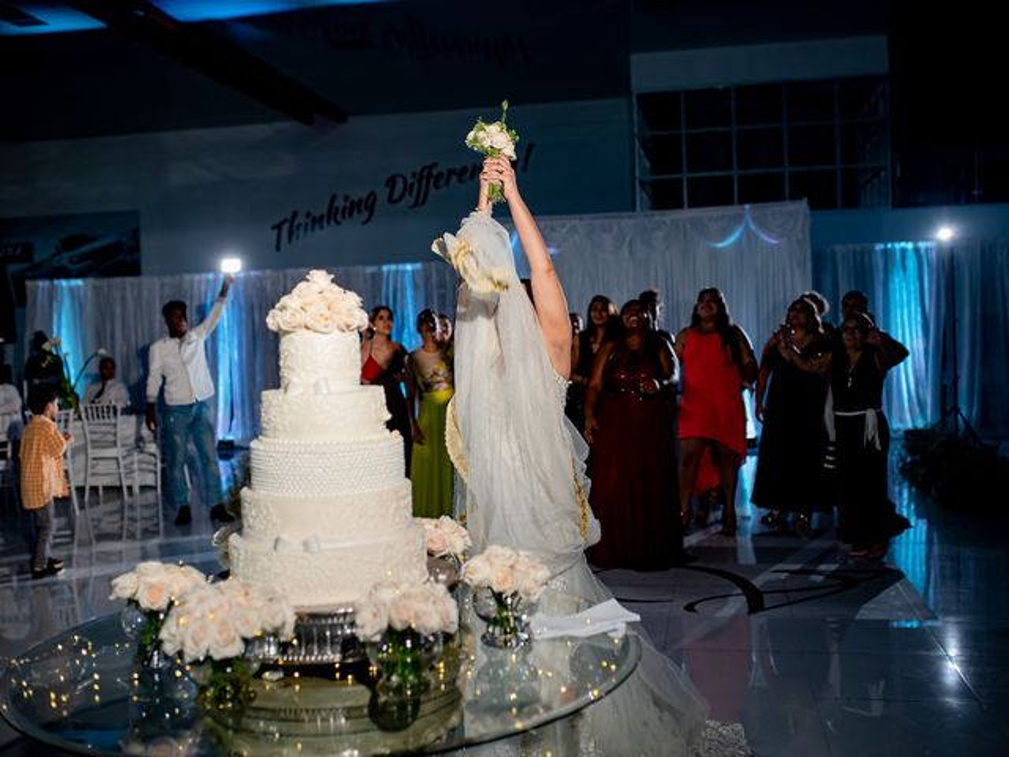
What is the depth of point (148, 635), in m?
2.93
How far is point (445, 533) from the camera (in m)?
3.44
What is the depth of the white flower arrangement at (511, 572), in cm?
292.2
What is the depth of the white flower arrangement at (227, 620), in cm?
252.9
